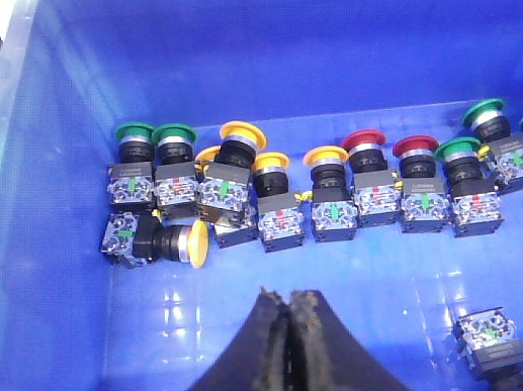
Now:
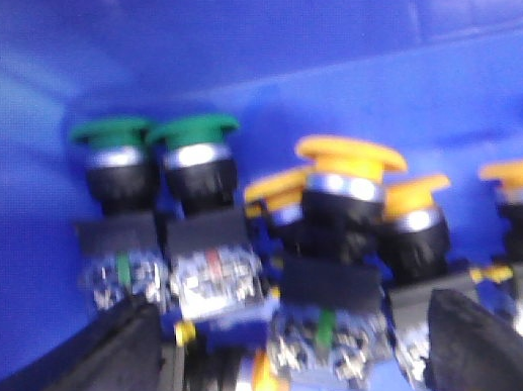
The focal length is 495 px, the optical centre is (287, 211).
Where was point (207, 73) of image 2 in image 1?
[184, 112]
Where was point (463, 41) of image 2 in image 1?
[302, 114]
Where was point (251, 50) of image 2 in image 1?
[205, 102]
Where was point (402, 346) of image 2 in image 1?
[261, 221]
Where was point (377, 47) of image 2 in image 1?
[263, 112]
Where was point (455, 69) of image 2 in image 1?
[298, 125]
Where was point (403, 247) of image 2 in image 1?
[264, 179]
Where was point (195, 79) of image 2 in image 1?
[178, 115]
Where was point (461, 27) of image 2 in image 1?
[300, 107]
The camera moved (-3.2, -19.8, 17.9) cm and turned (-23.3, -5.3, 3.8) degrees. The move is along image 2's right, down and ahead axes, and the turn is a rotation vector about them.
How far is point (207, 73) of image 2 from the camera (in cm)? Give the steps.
In image 1: (184, 112)
Lens distortion: small
Without the rotation = (184, 112) rotated by (23.3, 5.3, -3.8) degrees = (202, -119)
Parallax in y = -119 - 73 = -192 px
Pixels from centre = -119 - 211 = -330 px
Depth = (focal length × move down - pixels from centre × move ahead) / parallax = (495 × (-19.8) - (-330) × 17.9) / (-192) = (-9801 - (-5907)) / (-192) = -3894 / (-192) = 20.3 cm
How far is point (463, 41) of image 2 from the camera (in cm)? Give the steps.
In image 1: (302, 114)
Lens distortion: small
Without the rotation = (302, 114) rotated by (23.3, 5.3, -3.8) degrees = (341, -132)
Parallax in y = -132 - 41 = -173 px
Pixels from centre = -132 - 211 = -343 px
Depth = (focal length × move down - pixels from centre × move ahead) / parallax = (495 × (-19.8) - (-343) × 17.9) / (-173) = (-9801 - (-6139.7)) / (-173) = -3661.3 / (-173) = 21.2 cm
